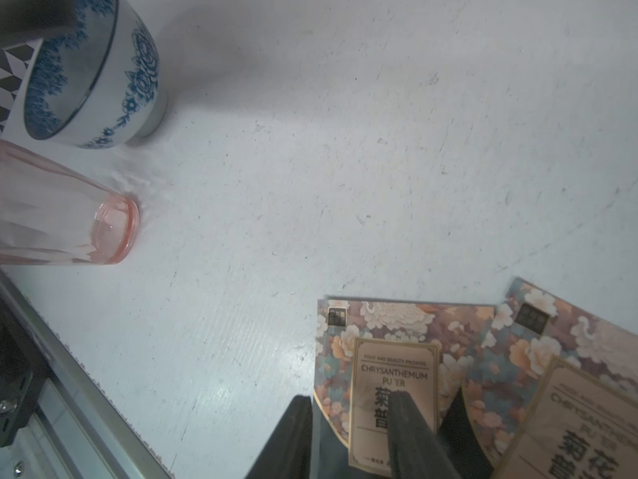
Operator: Do you think the spot at pixel (617, 163) or the blue patterned bowl is closer to the camera?
Robot: The spot at pixel (617, 163)
Operator: Distance of the spot at pixel (340, 250) from the lens? (in millimetres)
Robot: 138 mm
